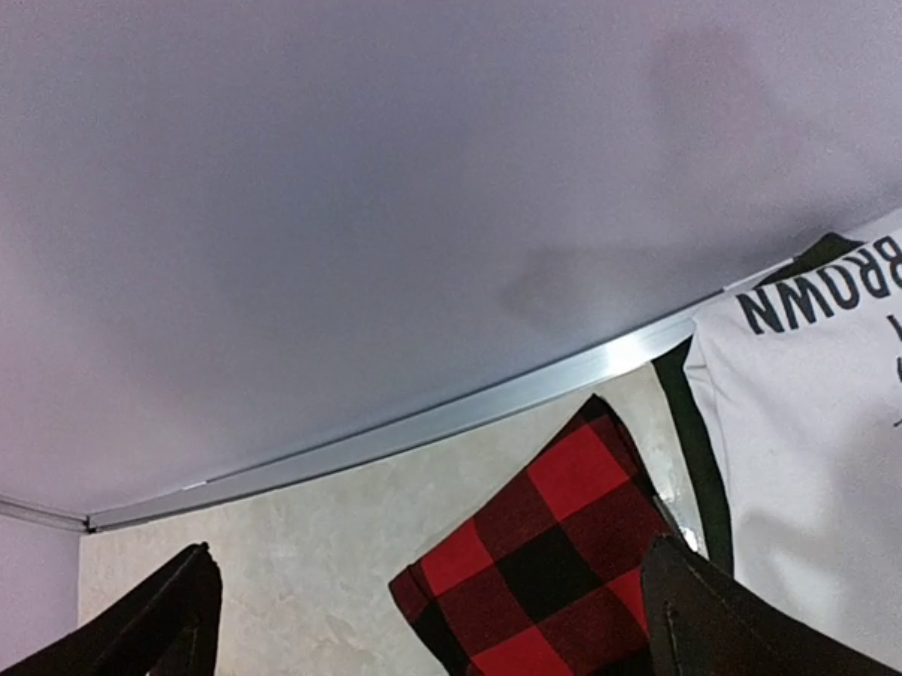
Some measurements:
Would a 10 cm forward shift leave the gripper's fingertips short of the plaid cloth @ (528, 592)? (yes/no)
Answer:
no
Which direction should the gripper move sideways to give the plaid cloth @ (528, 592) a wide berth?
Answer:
left
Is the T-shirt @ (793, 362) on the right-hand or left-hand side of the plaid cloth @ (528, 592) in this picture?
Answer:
right
